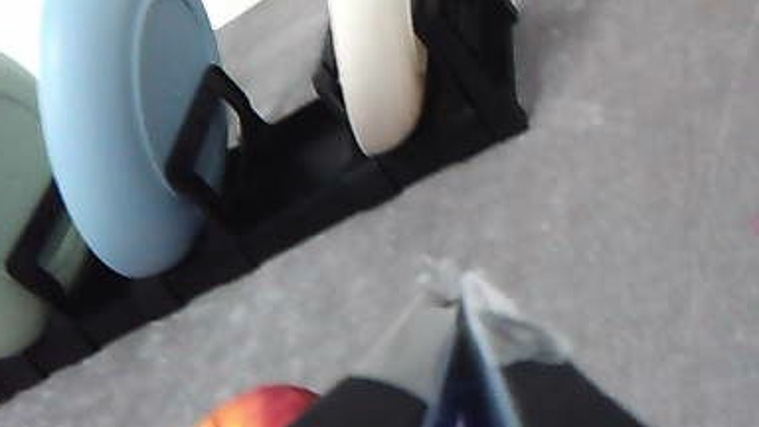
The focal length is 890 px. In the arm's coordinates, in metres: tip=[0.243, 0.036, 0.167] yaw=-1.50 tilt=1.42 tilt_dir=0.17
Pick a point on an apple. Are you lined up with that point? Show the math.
Apple: at (248, 424)
Going straight down, the gripper lands: below the picture
Offset right in the picture ≈ -0.140 m
Offset up in the picture ≈ 0.102 m
Picture right, in the arm's axes = (cos(yaw), sin(yaw)) = (cos(-1.50), sin(-1.50)) = (0.071, -0.997)
Picture up, in the arm's axes = (-sin(yaw), cos(yaw)) = (0.997, 0.071)
Move = offset right * picture right + offset up * picture up = -0.140 * (0.071, -0.997) + 0.102 * (0.997, 0.071) = (0.092, 0.147) m
Goal = tip + move = (0.243, 0.036) + (0.092, 0.147) = (0.335, 0.183) m
Length of the move = sqrt(0.092^2 + 0.147^2) = 0.173 m
Lined up (within 0.02 m)? 0.173 >= 0.02, so no
